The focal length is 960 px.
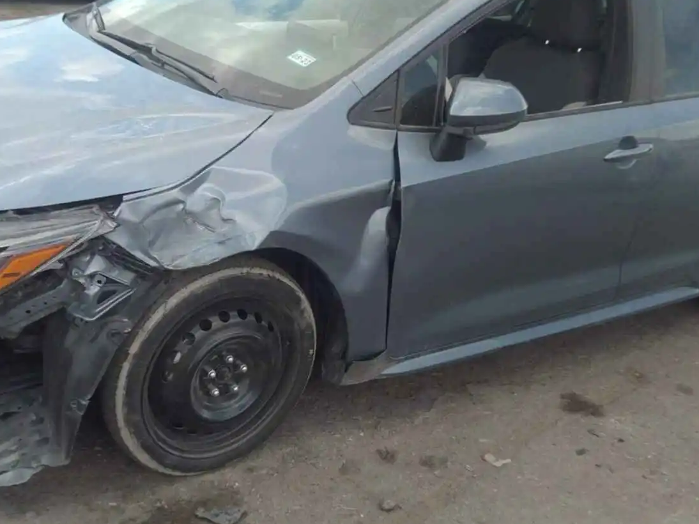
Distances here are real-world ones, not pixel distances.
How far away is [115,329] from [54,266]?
0.25 metres

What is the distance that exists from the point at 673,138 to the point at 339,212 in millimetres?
1661

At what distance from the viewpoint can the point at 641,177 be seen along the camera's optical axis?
3.83 meters

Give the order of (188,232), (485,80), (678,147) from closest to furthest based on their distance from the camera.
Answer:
(188,232) < (485,80) < (678,147)

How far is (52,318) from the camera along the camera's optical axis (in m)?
2.71

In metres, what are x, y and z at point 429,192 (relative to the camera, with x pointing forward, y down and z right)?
(3.18, -0.23, 0.26)

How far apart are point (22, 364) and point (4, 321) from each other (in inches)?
12.4

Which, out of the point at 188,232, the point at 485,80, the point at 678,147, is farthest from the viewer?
the point at 678,147

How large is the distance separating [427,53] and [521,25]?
602mm

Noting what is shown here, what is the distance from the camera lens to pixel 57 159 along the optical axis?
8.82 feet

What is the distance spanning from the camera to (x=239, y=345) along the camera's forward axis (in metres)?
3.00

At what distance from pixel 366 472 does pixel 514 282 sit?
2.97 ft

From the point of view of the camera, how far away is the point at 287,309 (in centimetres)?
305

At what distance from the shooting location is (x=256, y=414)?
10.4 ft

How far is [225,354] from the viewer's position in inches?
118

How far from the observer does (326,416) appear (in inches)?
140

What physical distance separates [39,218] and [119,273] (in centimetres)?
26

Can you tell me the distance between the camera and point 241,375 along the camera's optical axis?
306 centimetres

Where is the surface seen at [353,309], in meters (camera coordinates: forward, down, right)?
(3.16, 0.16, 0.01)

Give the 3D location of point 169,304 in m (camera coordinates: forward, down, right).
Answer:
(2.74, 0.12, -0.52)

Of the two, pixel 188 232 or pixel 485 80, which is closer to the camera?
pixel 188 232

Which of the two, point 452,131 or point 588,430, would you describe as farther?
point 588,430

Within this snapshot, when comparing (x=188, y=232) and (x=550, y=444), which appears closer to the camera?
(x=188, y=232)
